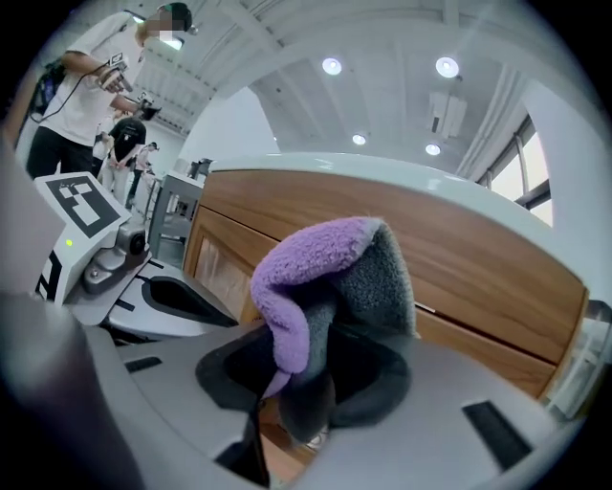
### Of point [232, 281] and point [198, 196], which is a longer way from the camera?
point [198, 196]

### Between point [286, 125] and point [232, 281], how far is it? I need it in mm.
5997 millimeters

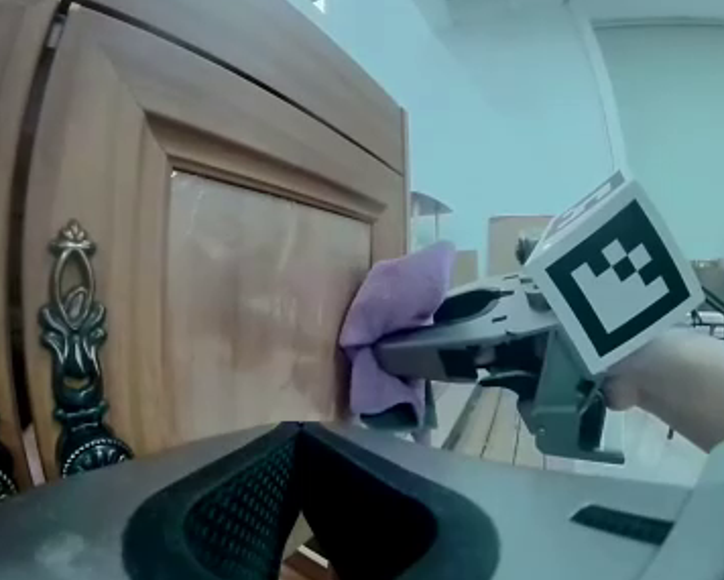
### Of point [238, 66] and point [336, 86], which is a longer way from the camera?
point [336, 86]

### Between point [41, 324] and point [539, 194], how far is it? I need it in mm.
2420 millimeters

